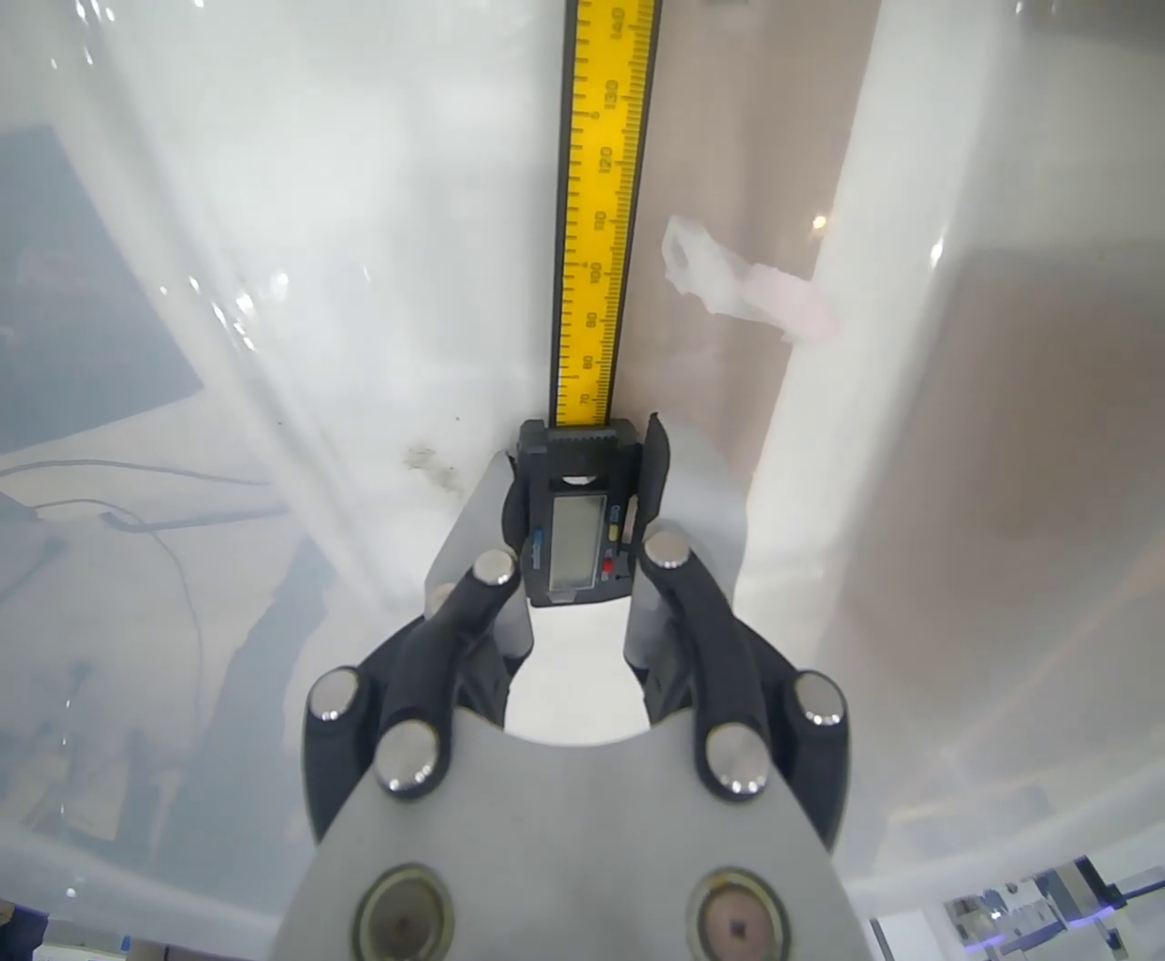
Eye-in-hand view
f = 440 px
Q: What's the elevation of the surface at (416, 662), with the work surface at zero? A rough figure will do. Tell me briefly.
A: Measured up from the work surface, the surface at (416, 662) is at 6 centimetres.
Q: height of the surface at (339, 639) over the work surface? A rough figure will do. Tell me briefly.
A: Measured up from the work surface, the surface at (339, 639) is at 0 centimetres.
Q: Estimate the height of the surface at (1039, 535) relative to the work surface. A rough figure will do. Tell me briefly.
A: The surface at (1039, 535) is 5 centimetres above the work surface.
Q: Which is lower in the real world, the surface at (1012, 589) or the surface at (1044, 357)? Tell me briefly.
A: Of the surface at (1012, 589) and the surface at (1044, 357), the surface at (1044, 357) is lower.
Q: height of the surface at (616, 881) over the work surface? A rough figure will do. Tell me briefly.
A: Measured up from the work surface, the surface at (616, 881) is at 9 centimetres.
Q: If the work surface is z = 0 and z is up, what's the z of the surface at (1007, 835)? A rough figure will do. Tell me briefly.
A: Measured up from the work surface, the surface at (1007, 835) is at 9 centimetres.
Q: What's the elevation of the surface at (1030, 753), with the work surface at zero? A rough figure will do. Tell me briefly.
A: Relative to the work surface, the height of the surface at (1030, 753) is 8 centimetres.
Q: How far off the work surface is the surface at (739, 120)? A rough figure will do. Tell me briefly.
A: Measured up from the work surface, the surface at (739, 120) is at 0 centimetres.
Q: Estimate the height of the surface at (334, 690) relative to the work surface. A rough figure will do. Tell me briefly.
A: The surface at (334, 690) is 7 centimetres above the work surface.
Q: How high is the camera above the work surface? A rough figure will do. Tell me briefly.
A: The camera is 10 centimetres above the work surface.
